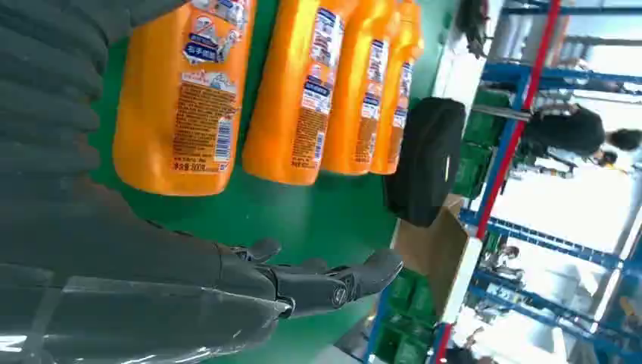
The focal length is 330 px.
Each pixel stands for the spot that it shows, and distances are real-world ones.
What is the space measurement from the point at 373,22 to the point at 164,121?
29.0 centimetres

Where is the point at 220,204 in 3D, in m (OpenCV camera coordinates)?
(-0.108, 0.022, 0.354)

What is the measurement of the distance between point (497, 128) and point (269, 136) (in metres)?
2.528

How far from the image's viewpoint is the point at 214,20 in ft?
0.720

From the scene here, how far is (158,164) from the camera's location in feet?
0.727

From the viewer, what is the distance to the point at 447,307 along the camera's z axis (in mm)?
729

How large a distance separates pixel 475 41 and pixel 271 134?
2.454ft

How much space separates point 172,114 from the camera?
21.8 cm

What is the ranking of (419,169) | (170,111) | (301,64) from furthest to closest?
1. (419,169)
2. (301,64)
3. (170,111)

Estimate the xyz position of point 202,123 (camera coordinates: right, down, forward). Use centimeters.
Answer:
(-8.3, -4.3, 23.1)

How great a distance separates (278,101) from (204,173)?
0.374ft

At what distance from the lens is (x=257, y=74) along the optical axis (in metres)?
0.341

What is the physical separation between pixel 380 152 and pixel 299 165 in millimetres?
211

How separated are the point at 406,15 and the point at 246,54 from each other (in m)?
0.319

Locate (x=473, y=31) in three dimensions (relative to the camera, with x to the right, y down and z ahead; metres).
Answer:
(0.383, -0.381, 0.811)

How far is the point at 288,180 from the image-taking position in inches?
13.19

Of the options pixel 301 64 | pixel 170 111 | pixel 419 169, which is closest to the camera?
pixel 170 111

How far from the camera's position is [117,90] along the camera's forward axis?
233mm

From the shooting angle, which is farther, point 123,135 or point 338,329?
point 338,329

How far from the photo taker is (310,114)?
33.2cm

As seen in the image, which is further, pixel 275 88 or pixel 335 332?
pixel 335 332

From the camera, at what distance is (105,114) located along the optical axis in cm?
23.1
